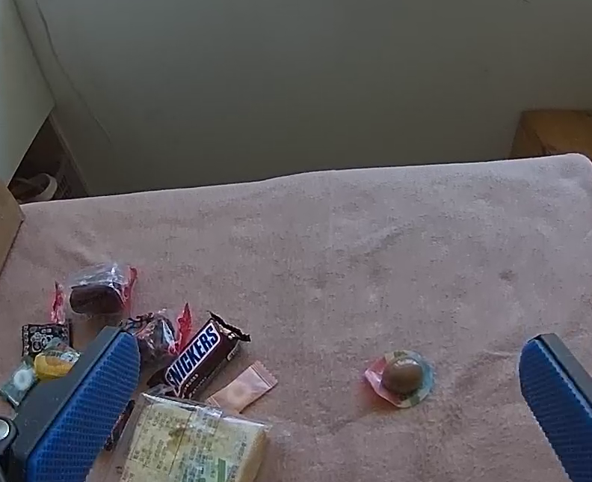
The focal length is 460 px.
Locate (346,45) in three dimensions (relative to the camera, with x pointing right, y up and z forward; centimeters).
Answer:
(8.3, 33.1, 73.0)

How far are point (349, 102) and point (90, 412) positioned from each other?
802 mm

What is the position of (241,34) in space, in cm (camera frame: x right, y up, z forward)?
(-9.5, 34.2, 71.3)

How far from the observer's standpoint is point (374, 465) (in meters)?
0.26

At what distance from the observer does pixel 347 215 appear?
0.39 m

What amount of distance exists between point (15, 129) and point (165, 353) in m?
0.64

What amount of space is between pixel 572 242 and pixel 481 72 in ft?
1.78

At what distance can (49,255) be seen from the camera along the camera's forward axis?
0.40 metres

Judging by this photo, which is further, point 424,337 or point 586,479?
point 424,337

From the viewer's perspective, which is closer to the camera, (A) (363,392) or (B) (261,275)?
(A) (363,392)

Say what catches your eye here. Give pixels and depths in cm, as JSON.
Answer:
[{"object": "lone round candy", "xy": [402, 379], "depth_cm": 28.5}]

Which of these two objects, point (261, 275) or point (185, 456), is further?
point (261, 275)

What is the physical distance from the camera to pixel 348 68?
764 millimetres

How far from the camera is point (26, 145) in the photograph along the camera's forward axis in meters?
0.74

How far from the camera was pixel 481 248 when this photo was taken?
1.151 feet

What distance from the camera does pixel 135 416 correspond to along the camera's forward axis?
29.3 centimetres

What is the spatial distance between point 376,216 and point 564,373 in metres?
0.30

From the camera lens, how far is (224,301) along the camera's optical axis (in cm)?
35.3
